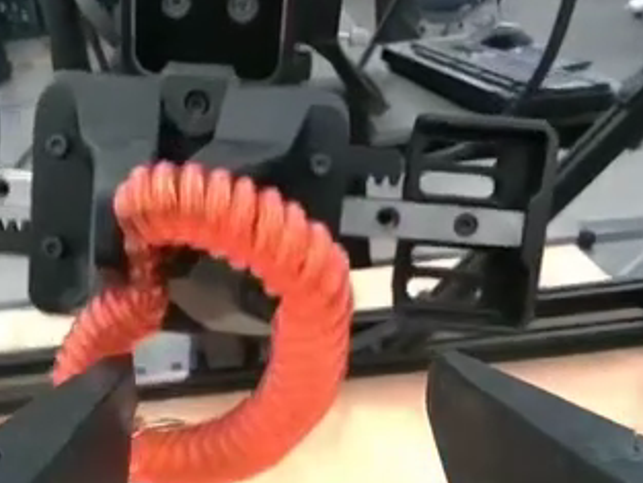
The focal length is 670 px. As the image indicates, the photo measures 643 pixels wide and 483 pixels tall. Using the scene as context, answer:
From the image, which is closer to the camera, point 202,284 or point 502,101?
point 202,284

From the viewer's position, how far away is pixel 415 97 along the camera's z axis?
1.013 meters

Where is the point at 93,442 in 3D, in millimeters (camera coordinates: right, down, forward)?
(-28, 25, 77)

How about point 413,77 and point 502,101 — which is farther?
point 413,77

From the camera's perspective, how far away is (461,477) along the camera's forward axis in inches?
3.86

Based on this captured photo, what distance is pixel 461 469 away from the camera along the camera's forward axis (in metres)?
0.098

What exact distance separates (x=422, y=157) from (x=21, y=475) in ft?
0.471

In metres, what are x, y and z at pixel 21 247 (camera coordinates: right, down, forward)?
(-0.083, 0.002, 0.174)

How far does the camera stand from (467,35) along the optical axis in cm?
122.2

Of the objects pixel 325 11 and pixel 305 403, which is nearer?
pixel 305 403

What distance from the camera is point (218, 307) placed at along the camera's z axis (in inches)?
4.93

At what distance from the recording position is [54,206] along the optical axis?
0.507 ft

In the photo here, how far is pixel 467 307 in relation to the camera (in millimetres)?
190

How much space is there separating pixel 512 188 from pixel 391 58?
1.013 m

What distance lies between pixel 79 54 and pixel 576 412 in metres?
0.927

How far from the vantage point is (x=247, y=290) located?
0.422ft

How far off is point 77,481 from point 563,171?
46.9cm

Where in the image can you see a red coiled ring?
(231,323)
